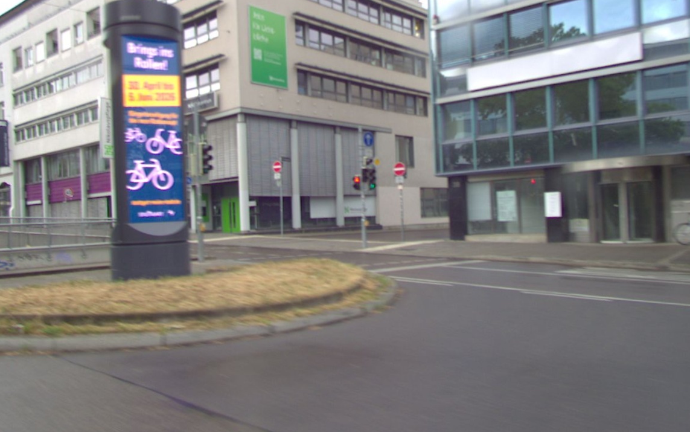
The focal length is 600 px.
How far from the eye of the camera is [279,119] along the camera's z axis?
35.7 meters

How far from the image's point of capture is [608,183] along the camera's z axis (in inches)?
875

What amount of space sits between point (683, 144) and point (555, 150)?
4164 mm

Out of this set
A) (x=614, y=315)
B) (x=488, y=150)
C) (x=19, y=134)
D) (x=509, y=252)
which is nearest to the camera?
(x=614, y=315)

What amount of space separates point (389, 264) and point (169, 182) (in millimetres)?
8488

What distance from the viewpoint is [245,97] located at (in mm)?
33537

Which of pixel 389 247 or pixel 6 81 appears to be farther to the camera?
pixel 6 81

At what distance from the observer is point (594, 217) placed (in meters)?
27.3

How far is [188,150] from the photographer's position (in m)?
11.2

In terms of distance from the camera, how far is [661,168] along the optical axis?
21.6 m

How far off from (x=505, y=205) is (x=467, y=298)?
14.8 m

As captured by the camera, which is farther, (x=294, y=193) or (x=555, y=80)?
(x=294, y=193)

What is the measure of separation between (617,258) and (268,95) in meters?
22.5

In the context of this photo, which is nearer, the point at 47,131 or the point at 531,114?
the point at 531,114

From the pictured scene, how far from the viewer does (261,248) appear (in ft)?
85.1

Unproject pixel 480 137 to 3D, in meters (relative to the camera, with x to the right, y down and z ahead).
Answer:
(5.50, -3.11, 24.85)

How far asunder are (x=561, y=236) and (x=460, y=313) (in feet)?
50.3

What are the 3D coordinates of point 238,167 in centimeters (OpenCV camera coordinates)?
(-600, -265, 3358)

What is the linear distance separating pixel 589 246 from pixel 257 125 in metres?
19.7

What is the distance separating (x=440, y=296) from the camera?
35.7ft

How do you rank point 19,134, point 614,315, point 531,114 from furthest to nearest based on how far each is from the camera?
point 19,134
point 531,114
point 614,315

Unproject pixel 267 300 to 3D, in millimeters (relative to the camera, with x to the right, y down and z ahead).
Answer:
(-1089, 1151, 8416)

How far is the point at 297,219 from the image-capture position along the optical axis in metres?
36.6
